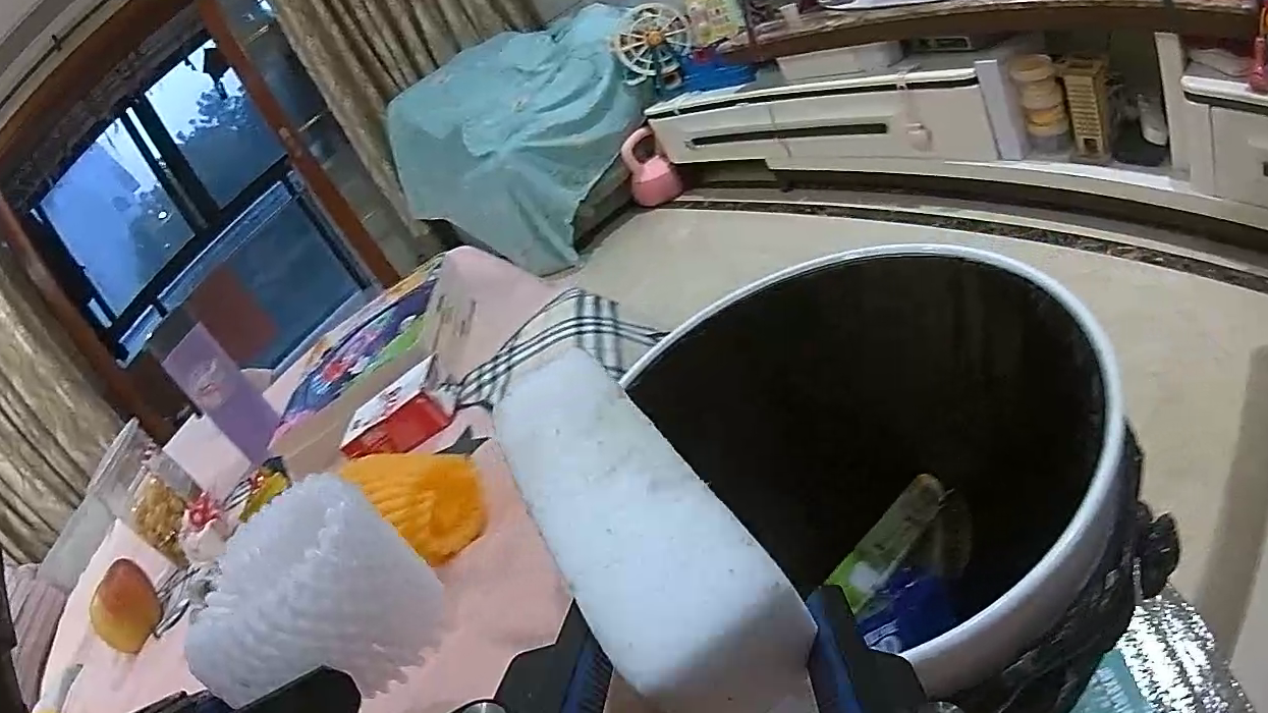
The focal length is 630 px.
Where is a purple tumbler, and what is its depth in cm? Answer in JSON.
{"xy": [208, 375], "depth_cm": 47.9}
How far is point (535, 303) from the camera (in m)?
0.496
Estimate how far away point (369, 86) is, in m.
2.015
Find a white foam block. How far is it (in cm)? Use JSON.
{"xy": [694, 613], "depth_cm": 8.7}
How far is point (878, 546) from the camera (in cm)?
30.9
